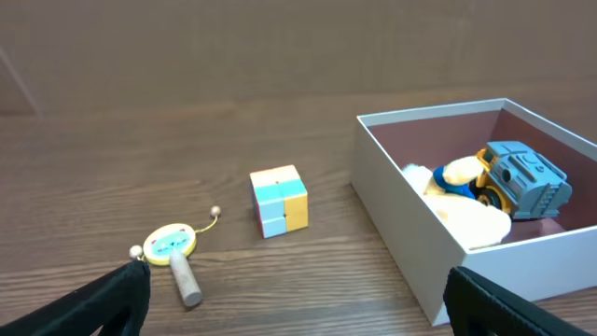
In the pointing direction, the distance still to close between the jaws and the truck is 17.6 centimetres.
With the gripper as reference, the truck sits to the right.
